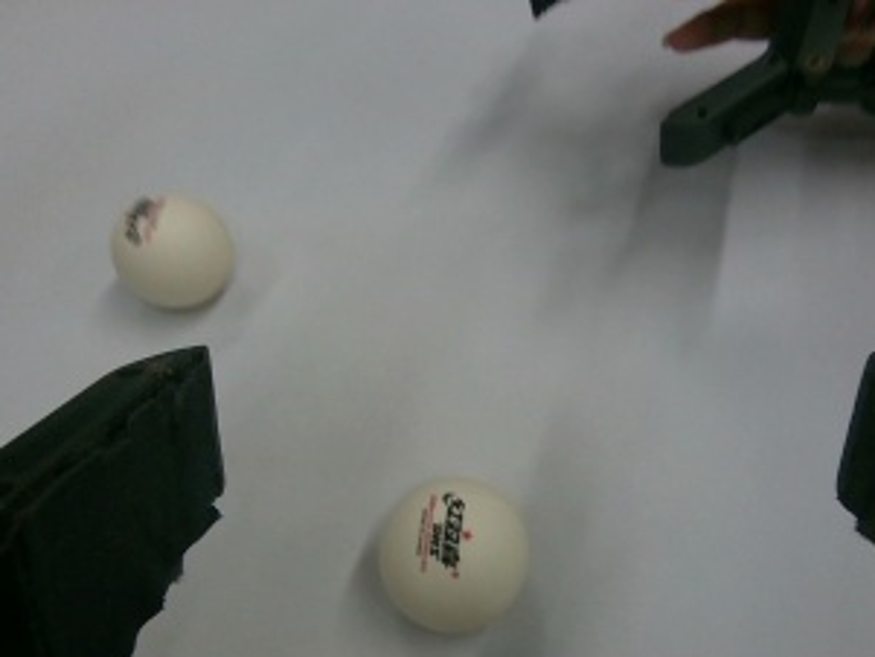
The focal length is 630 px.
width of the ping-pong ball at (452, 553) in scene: 4 centimetres
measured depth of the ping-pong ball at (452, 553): 15 centimetres
